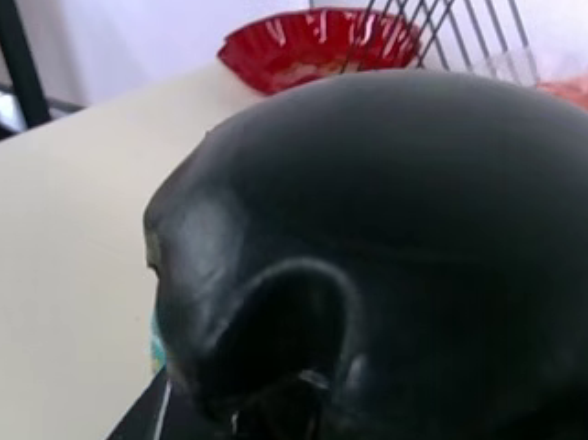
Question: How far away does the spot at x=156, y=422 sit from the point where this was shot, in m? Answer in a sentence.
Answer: The spot at x=156, y=422 has a depth from the camera of 0.067 meters.

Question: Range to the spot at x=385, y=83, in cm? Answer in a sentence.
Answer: The z-distance from the camera to the spot at x=385, y=83 is 6.9 centimeters.

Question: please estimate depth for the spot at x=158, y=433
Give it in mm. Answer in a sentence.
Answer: The z-distance from the camera to the spot at x=158, y=433 is 66 millimeters.

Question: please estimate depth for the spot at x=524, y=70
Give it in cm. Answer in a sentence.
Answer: Along the camera's viewing axis, the spot at x=524, y=70 is 77.6 centimeters out.

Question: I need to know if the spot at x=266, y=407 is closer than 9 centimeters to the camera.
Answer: yes

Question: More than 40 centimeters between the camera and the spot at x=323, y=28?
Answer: yes

